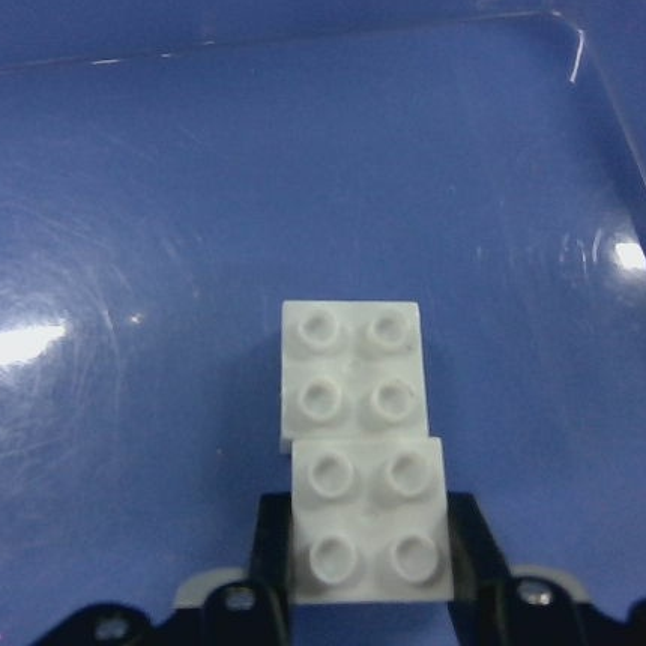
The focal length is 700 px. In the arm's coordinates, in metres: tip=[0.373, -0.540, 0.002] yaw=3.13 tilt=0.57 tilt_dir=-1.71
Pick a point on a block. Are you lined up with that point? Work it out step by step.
Block: pixel (370, 537)
Where the gripper would land: (366, 537)
Offset right in the picture ≈ -0.003 m
Offset up in the picture ≈ -0.002 m
Picture right, in the arm's axes = (cos(yaw), sin(yaw)) = (cos(3.13), sin(3.13)) = (-1.000, 0.012)
Picture up, in the arm's axes = (-sin(yaw), cos(yaw)) = (-0.012, -1.000)
Move = offset right * picture right + offset up * picture up = -0.003 * (-1.000, 0.012) + (-0.002) * (-0.012, -1.000) = (0.003, 0.002) m
Target = tip + move = (0.373, -0.540) + (0.003, 0.002) = (0.376, -0.538) m
Distance to move = sqrt(0.003^2 + 0.002^2) = 0.004 m
Lined up (within 0.02 m)? 0.004 < 0.02, so yes
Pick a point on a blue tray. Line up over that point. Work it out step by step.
Blue tray: pixel (117, 138)
Where the gripper would land: (366, 537)
Offset right in the picture ≈ -0.067 m
Offset up in the picture ≈ 0.109 m
Picture right, in the arm's axes = (cos(yaw), sin(yaw)) = (cos(3.13), sin(3.13)) = (-1.000, 0.012)
Picture up, in the arm's axes = (-sin(yaw), cos(yaw)) = (-0.012, -1.000)
Move = offset right * picture right + offset up * picture up = -0.067 * (-1.000, 0.012) + 0.109 * (-0.012, -1.000) = (0.066, -0.110) m
Target = tip + move = (0.373, -0.540) + (0.066, -0.110) = (0.439, -0.650) m
Distance to move = sqrt(0.066^2 + (-0.110)^2) = 0.128 m
Lined up to begin with (within 0.02 m)? 0.128 >= 0.02, so no
